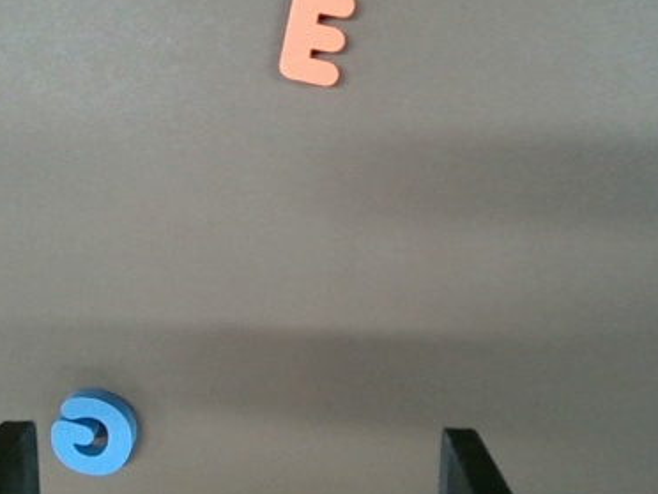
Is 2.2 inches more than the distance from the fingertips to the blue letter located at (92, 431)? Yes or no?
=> no
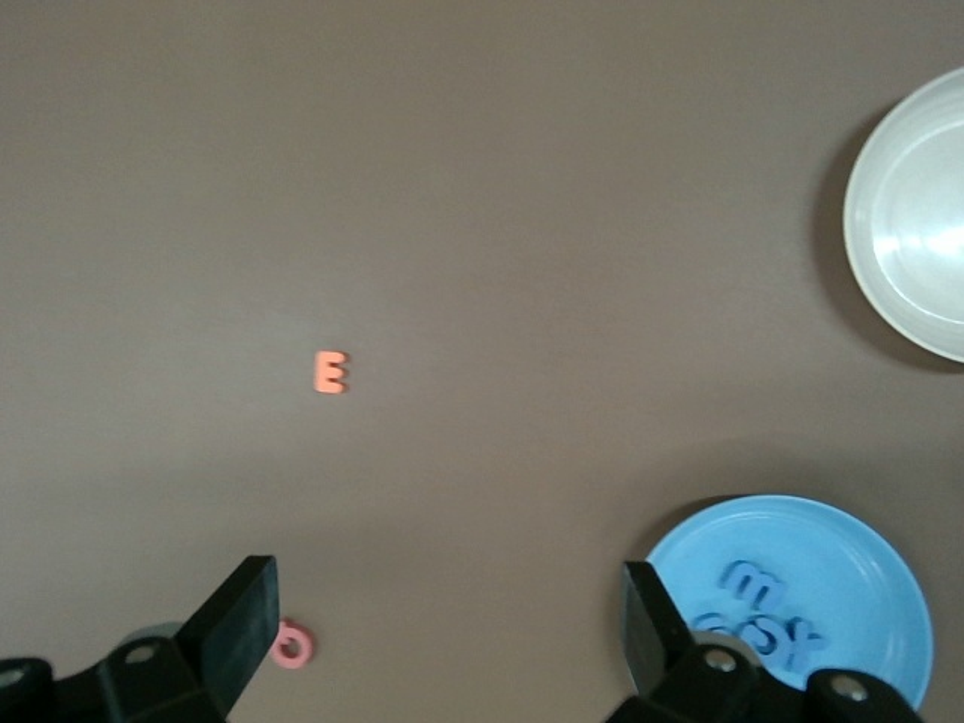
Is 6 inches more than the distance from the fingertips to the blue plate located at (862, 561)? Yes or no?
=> no
